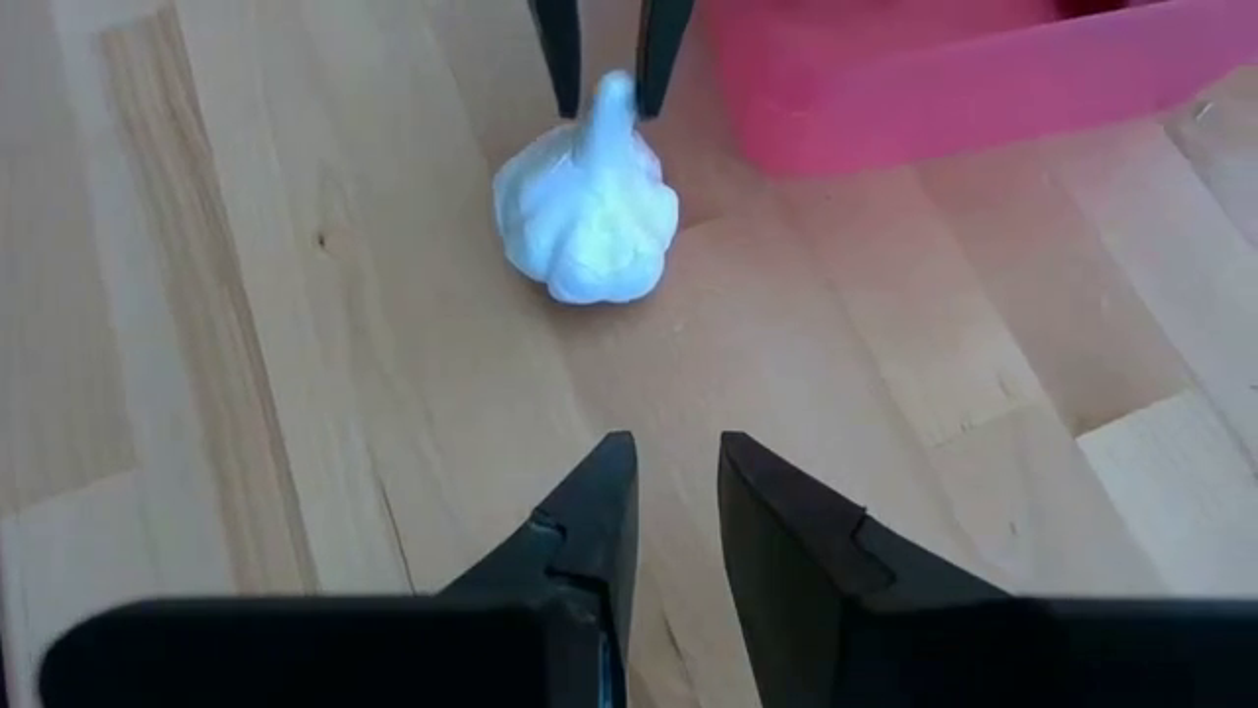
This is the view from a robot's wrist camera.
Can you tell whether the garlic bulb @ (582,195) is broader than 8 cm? no
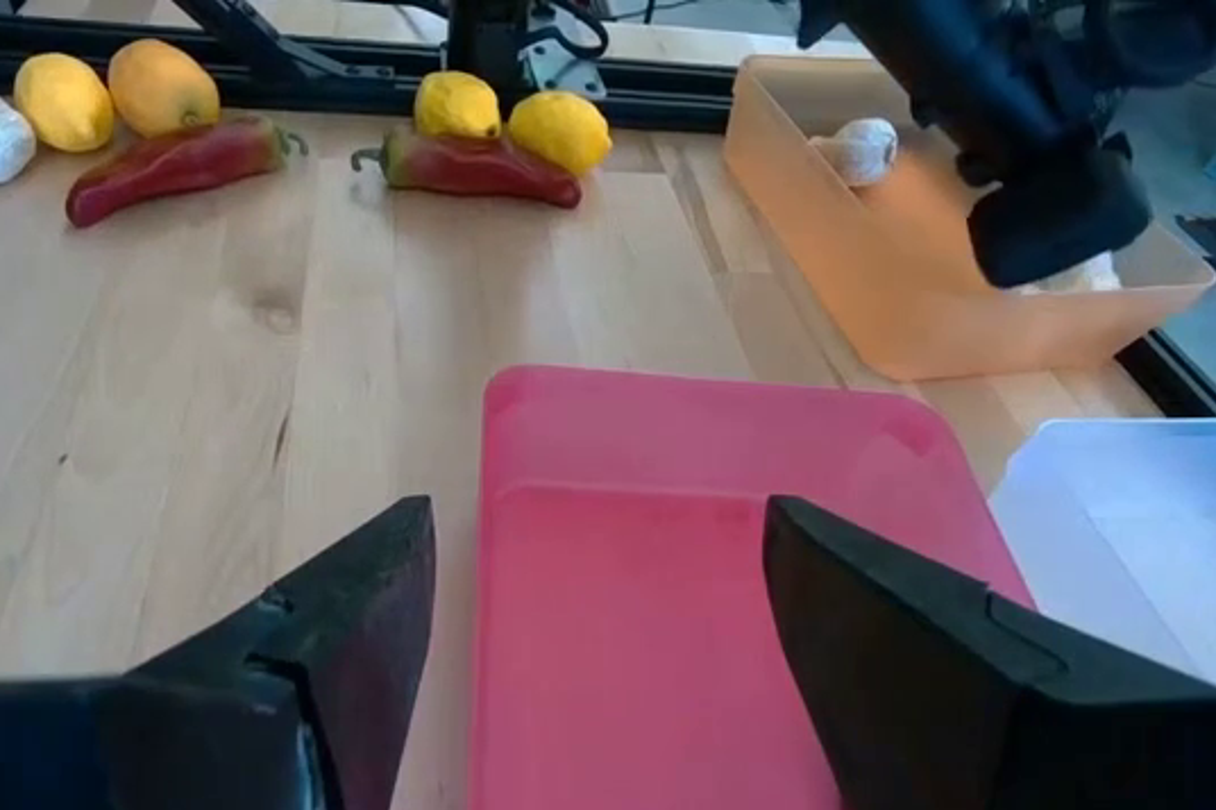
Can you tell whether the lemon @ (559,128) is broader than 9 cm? no
